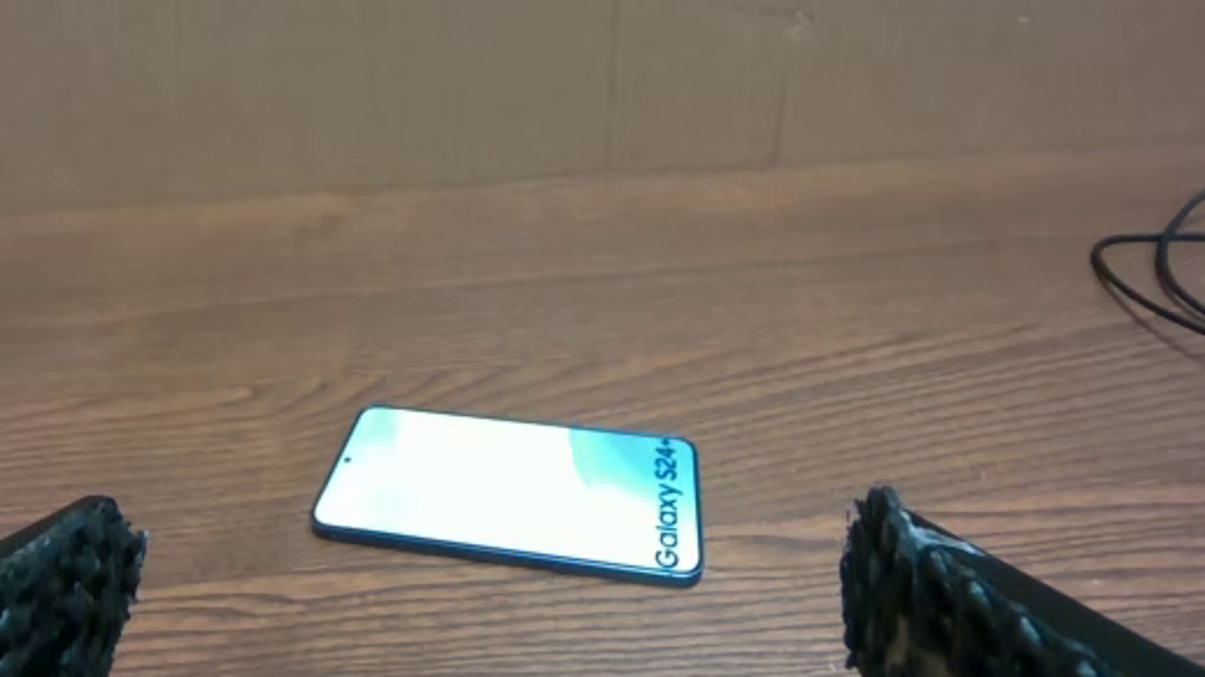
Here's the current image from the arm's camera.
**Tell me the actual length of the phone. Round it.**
I make the phone about 16 centimeters.

